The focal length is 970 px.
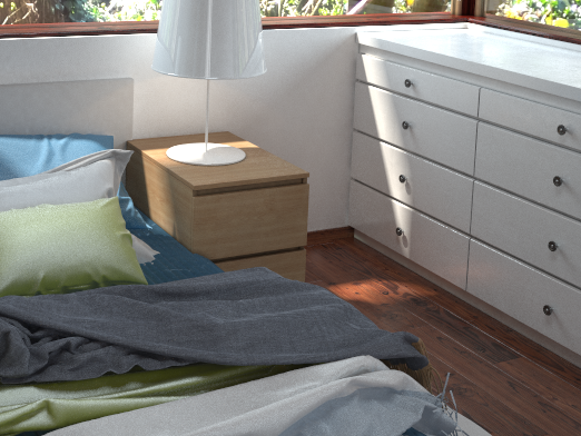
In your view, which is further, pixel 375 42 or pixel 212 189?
pixel 375 42

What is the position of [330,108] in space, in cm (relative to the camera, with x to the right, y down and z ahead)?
(17, -45, 404)

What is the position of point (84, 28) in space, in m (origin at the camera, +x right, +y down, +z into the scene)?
(-0.76, -0.69, 3.48)

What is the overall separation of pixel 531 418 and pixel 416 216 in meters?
1.05

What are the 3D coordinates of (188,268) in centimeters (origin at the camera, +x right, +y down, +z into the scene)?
(-31, 15, 303)

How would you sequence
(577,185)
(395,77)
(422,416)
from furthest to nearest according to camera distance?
(395,77) > (577,185) > (422,416)

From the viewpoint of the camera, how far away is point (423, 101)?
372 centimetres

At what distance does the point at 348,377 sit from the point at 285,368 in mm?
227

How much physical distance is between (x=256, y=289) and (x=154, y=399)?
1.64 feet

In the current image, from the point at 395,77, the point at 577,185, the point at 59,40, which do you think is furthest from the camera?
the point at 395,77

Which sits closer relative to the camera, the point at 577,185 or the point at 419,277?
the point at 577,185

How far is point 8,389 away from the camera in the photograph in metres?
2.13

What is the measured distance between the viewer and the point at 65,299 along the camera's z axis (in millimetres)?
2411

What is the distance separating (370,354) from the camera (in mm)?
2315

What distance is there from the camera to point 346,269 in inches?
155

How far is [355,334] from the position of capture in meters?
2.39

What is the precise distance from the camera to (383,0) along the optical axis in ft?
13.7

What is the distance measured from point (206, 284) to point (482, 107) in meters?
1.36

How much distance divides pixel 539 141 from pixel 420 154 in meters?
0.62

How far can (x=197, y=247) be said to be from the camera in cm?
317

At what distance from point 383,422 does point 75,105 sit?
5.76ft

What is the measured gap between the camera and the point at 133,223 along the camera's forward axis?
330cm

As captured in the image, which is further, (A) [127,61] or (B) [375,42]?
(B) [375,42]
